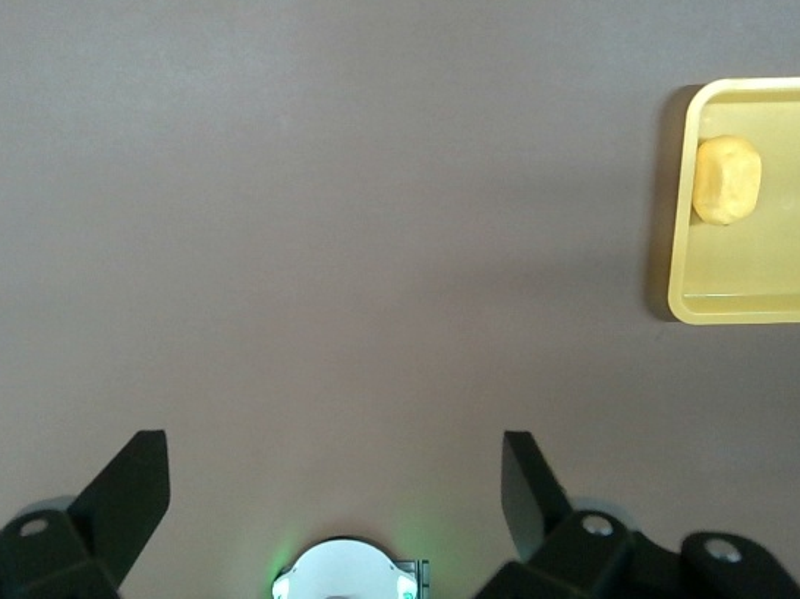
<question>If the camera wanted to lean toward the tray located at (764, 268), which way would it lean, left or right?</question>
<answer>right</answer>
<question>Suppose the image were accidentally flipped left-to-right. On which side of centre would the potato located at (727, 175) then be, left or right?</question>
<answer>left</answer>
